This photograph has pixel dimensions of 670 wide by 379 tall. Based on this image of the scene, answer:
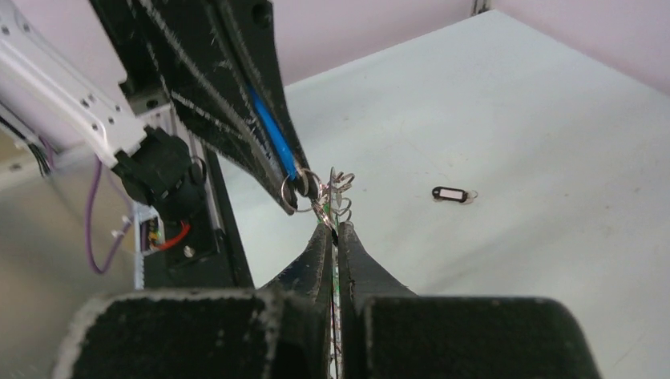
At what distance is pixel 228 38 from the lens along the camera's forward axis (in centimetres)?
13.2

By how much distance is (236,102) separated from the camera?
0.445 ft

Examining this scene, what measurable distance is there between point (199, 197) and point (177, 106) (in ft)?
1.265

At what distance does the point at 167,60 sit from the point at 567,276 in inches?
17.63

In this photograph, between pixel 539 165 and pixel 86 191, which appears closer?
pixel 539 165

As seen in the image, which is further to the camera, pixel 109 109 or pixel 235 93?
pixel 109 109

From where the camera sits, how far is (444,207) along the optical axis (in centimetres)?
47.9

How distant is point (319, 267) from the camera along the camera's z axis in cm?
9.3

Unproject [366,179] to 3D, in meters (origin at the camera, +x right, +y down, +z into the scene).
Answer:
(0.049, -0.015, 0.532)

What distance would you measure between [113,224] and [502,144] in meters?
0.633

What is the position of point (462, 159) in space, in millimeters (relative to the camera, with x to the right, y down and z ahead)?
(197, -46, 527)

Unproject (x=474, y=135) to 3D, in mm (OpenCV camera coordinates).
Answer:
(226, -88, 557)

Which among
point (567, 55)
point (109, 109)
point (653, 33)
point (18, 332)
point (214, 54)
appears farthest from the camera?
point (567, 55)

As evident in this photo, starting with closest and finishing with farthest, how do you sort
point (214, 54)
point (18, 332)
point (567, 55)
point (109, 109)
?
1. point (214, 54)
2. point (109, 109)
3. point (18, 332)
4. point (567, 55)

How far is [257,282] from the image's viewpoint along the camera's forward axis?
1.482 feet

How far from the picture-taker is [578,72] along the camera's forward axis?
61.6 cm

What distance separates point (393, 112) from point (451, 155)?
14.3 centimetres

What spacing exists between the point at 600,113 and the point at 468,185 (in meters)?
0.266

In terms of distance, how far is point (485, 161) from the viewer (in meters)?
0.519

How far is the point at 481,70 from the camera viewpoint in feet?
2.173

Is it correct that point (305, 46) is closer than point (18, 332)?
No

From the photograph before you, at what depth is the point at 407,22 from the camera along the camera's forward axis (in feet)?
2.670

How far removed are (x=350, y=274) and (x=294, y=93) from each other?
2.181 feet
